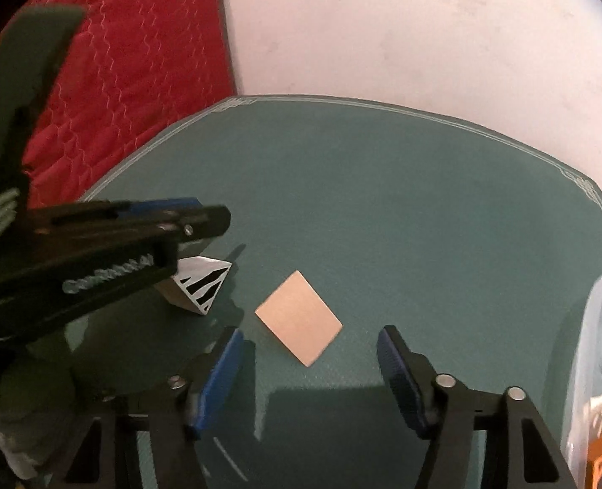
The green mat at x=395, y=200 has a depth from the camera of 19.6 cm.
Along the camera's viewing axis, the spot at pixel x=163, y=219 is 10.0 cm out.
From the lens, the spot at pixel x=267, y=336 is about 13.0 cm away.
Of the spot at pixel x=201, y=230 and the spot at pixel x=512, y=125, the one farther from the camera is the spot at pixel x=512, y=125.
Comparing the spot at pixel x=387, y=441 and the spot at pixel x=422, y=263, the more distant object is the spot at pixel x=422, y=263.
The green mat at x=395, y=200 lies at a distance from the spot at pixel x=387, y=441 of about 16.9 cm.
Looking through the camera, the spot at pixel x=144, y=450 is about 8.5 cm away.
